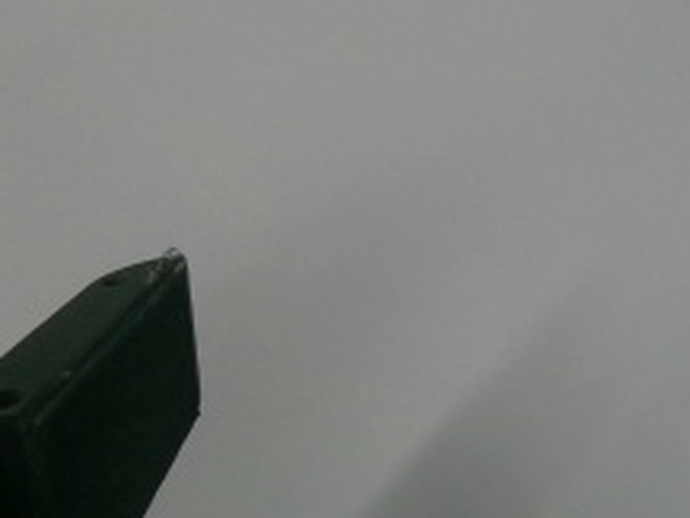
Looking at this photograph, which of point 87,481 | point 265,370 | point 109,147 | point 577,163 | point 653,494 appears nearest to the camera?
point 87,481

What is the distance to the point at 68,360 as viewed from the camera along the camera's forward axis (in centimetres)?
7.3

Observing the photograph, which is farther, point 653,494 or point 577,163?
point 577,163

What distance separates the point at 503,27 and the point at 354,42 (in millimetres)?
54

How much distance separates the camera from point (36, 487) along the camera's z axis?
67mm

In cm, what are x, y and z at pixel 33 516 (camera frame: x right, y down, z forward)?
(-2.9, 2.4, 6.7)

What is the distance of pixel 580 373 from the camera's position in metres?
0.159

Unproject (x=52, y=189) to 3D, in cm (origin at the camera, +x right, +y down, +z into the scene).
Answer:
(-9.2, -2.2, 22.8)

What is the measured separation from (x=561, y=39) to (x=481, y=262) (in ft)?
0.324

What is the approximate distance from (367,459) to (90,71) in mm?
185

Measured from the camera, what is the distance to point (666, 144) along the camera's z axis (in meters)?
0.195

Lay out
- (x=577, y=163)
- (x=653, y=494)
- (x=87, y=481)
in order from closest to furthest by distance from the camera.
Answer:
1. (x=87, y=481)
2. (x=653, y=494)
3. (x=577, y=163)

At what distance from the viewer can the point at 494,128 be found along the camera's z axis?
211 millimetres

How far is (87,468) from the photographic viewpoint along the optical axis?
0.244 ft

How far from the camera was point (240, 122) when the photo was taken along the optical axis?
0.233m

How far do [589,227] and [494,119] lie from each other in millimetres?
51

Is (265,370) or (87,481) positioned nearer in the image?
(87,481)

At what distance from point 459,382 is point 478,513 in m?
0.031

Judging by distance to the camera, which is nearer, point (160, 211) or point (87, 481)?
point (87, 481)

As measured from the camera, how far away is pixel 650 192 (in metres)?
0.186

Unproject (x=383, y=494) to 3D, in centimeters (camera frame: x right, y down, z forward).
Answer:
(0.9, 5.1, 15.1)

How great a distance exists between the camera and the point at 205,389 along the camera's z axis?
0.175m

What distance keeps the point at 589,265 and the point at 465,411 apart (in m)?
0.052
